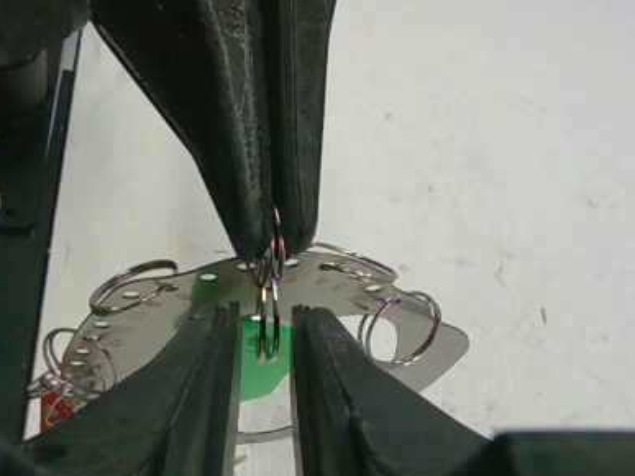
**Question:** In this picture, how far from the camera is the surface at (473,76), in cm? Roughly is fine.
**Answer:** 63 cm

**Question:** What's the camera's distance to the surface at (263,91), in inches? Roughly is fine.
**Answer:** 5 in

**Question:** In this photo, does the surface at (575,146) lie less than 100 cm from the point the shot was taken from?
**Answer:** Yes

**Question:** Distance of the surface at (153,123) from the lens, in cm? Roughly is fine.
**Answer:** 50 cm

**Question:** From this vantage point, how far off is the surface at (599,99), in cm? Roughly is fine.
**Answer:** 66 cm

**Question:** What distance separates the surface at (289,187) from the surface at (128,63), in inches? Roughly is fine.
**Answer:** 2 in

